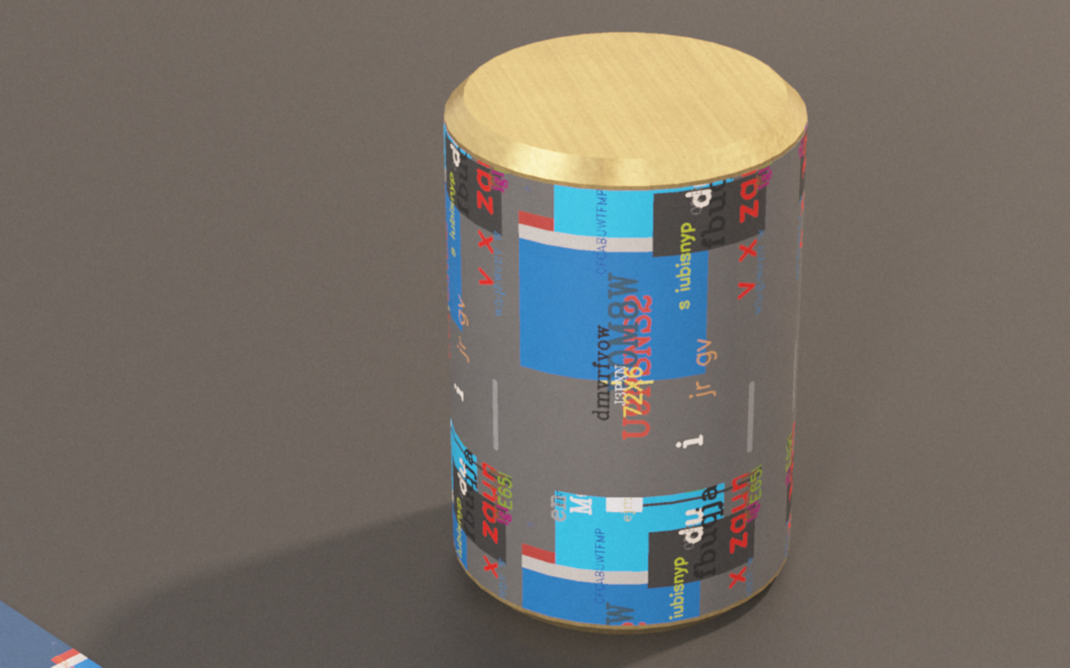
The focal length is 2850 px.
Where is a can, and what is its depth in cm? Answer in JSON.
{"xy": [624, 327], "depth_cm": 56.3}
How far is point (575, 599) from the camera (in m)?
0.594
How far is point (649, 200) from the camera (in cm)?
55.0
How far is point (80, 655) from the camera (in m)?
0.594
